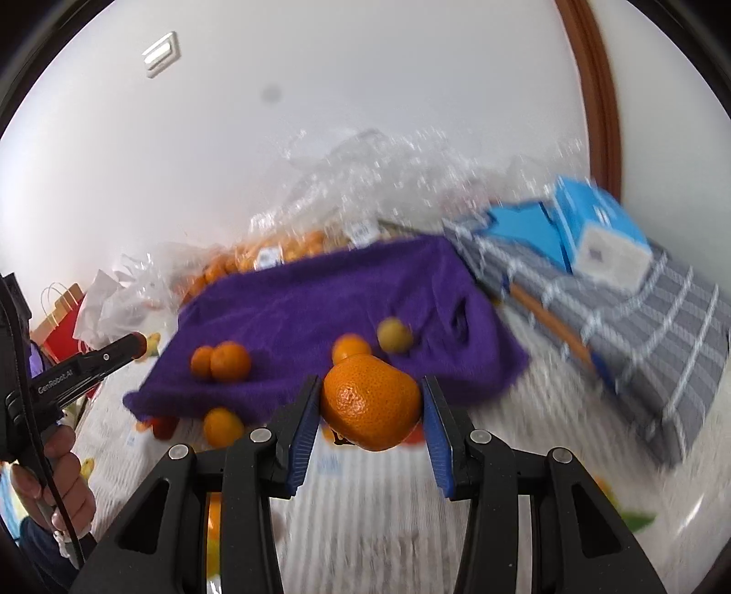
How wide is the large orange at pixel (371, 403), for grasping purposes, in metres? 0.041 metres
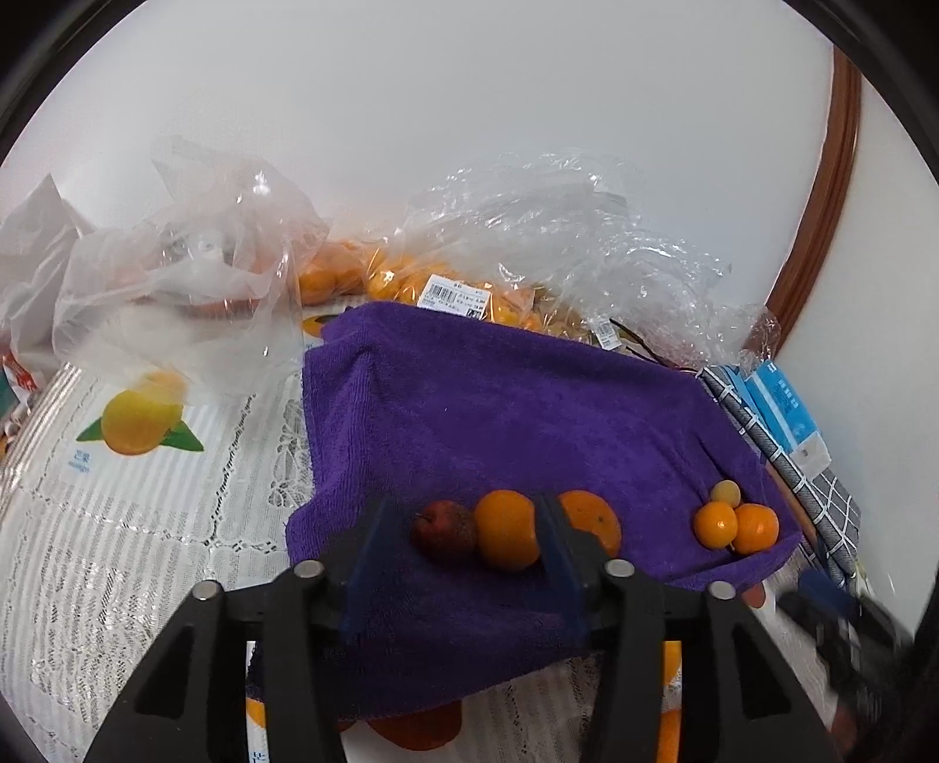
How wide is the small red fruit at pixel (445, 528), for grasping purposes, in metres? 0.026 metres
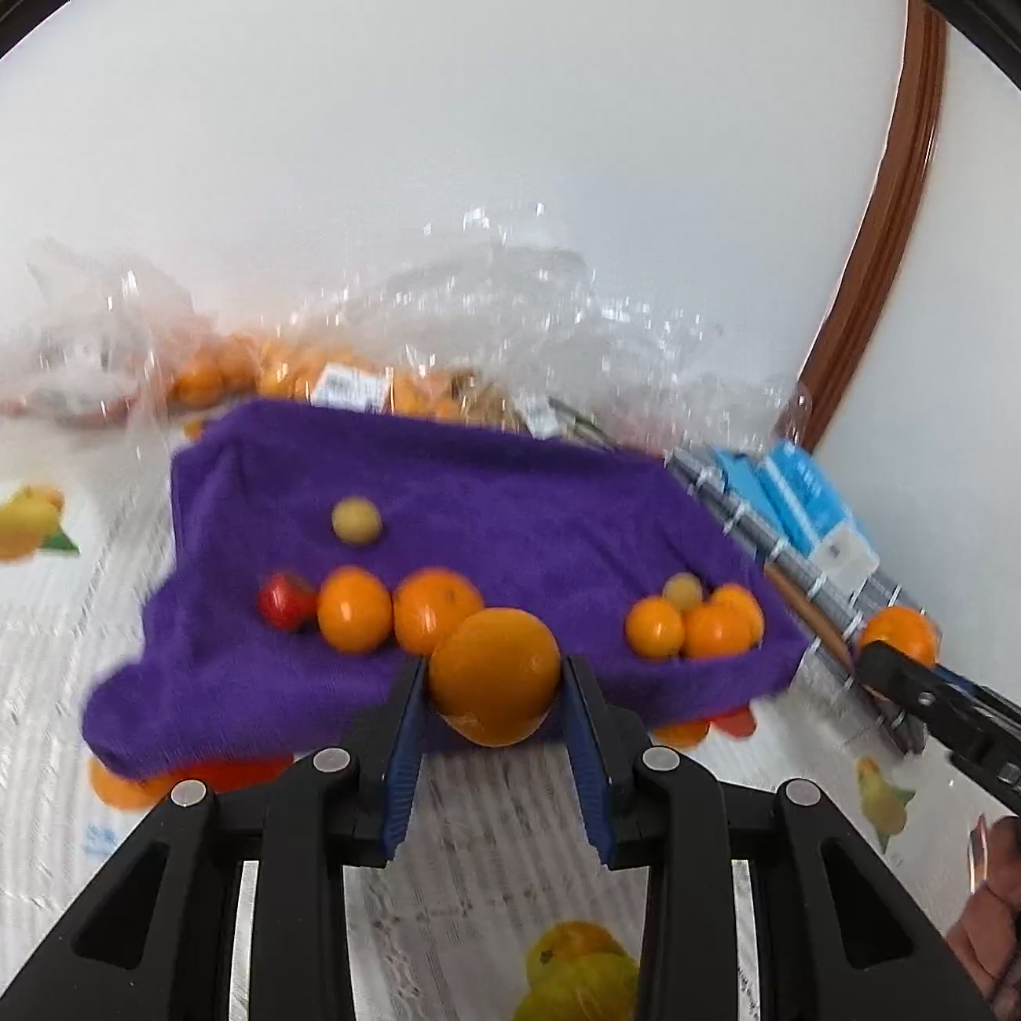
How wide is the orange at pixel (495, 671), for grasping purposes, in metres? 0.034 metres
